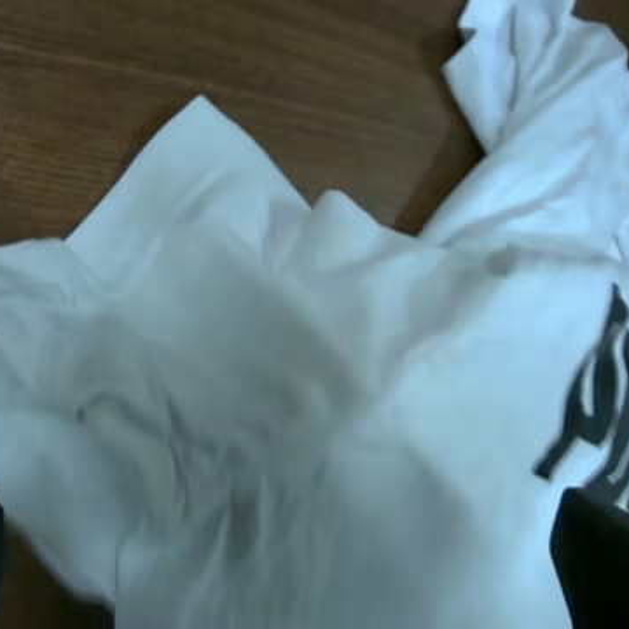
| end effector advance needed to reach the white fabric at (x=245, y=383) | 2.9 inches |
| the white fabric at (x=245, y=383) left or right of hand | Left |
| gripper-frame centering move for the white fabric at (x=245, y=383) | Left by 0.4 inches and down by 0.8 inches |
